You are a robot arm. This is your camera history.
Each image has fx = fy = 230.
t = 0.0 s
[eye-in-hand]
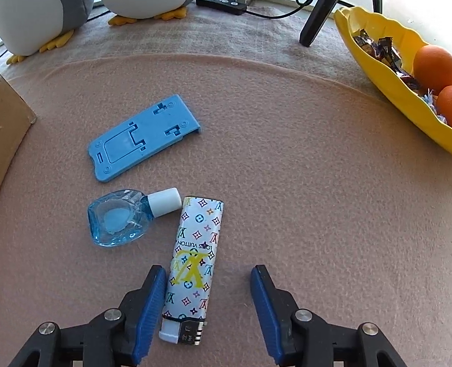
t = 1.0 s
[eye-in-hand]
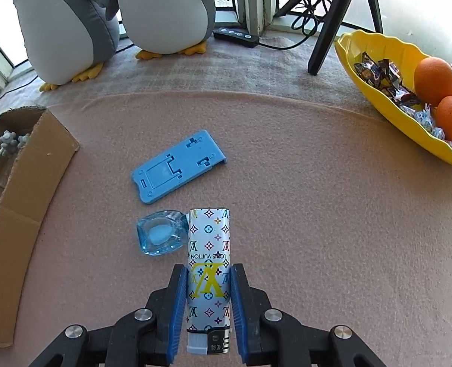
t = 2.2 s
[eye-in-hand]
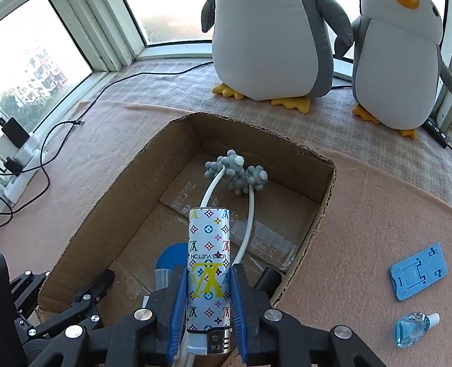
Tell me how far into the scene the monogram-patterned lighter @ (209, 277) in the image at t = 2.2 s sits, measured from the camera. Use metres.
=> 0.109 m
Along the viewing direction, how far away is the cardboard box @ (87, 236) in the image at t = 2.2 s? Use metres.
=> 0.188 m
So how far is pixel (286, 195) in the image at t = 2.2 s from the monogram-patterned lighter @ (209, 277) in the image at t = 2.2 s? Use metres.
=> 0.141 m
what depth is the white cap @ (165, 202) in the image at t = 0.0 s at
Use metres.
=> 0.124 m
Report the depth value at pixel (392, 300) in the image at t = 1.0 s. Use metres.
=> 0.132 m
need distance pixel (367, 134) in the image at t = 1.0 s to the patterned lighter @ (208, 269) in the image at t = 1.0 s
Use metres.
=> 0.206 m
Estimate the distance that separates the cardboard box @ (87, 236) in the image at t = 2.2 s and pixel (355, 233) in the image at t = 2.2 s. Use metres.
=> 0.260 m
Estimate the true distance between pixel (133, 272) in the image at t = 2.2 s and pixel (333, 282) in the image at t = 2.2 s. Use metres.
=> 0.196 m
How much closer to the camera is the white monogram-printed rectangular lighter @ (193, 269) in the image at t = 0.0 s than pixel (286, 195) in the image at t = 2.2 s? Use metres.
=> 0.117 m
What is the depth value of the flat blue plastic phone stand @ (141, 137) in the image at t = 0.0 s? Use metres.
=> 0.147 m
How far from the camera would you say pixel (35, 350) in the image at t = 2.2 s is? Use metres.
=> 0.086 m
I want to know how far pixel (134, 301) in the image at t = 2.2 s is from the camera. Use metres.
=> 0.192 m
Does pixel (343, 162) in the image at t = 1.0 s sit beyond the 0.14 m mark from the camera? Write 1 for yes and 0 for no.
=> 1
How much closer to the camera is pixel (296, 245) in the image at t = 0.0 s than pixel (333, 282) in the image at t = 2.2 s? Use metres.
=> 0.047 m
